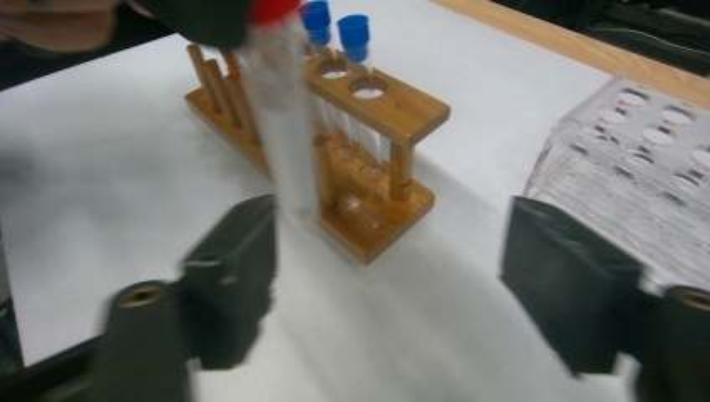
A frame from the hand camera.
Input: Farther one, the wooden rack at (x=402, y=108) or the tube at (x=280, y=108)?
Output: The wooden rack.
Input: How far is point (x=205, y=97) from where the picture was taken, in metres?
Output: 0.332 m.
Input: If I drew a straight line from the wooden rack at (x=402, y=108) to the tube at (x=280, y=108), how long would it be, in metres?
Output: 0.103 m.
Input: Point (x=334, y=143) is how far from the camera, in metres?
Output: 0.282 m.
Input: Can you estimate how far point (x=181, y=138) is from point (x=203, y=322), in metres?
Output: 0.294 m.
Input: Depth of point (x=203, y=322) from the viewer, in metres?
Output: 0.069 m.
